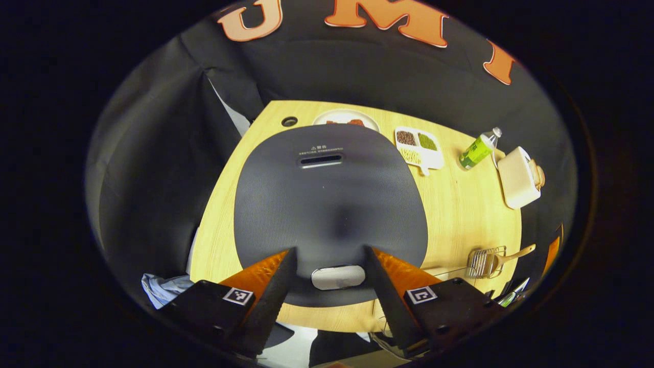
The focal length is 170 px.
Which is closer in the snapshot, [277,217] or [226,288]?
[226,288]

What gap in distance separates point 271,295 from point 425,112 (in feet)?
2.132

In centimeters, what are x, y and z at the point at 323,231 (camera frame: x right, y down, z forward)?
(-0.3, 5.1, 15.4)

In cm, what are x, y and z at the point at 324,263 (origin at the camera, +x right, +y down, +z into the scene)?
(-0.2, 8.5, 14.0)

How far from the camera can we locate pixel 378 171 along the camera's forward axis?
0.182m

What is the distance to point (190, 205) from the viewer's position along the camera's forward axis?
72.5cm

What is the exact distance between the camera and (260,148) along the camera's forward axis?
0.204 meters

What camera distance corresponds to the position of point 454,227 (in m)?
0.319

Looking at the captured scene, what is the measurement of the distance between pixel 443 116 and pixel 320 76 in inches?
18.53

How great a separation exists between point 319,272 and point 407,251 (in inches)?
3.65

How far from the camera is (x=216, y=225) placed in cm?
35.1

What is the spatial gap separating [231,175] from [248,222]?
1.118ft

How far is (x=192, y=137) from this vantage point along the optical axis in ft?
2.008

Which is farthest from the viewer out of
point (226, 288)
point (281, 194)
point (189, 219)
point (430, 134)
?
point (189, 219)

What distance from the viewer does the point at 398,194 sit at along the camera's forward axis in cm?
16.8

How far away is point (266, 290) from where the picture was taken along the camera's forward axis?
0.246 ft

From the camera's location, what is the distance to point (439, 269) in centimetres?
27.2

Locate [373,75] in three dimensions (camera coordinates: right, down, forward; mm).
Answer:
(153, -401, 397)

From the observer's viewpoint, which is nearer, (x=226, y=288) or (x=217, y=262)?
(x=226, y=288)

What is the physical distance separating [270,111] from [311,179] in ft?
1.770

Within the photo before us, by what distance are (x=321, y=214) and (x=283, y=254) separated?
0.058 m

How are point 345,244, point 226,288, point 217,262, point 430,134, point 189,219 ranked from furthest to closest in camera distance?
point 189,219 → point 430,134 → point 217,262 → point 345,244 → point 226,288

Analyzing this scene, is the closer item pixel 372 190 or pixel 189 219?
pixel 372 190
